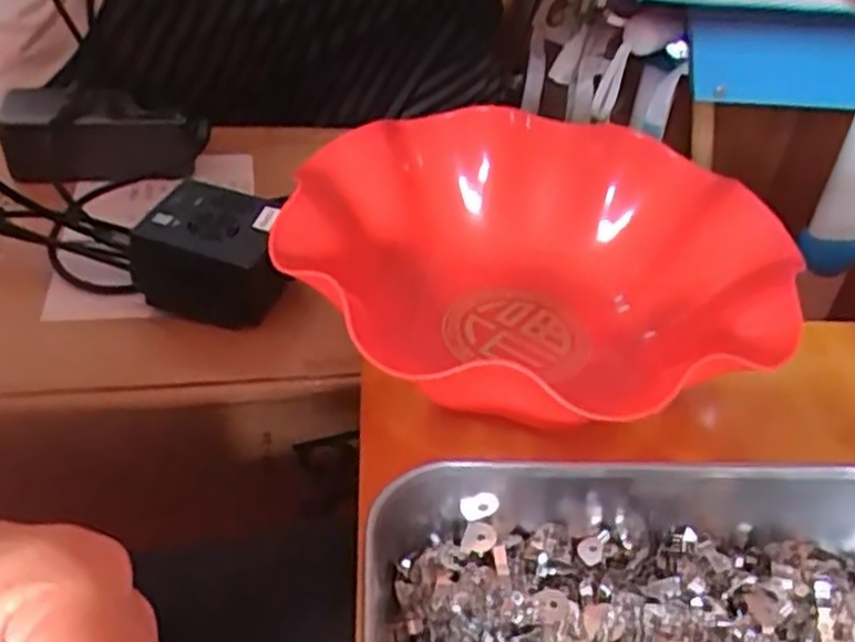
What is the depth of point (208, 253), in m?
0.479
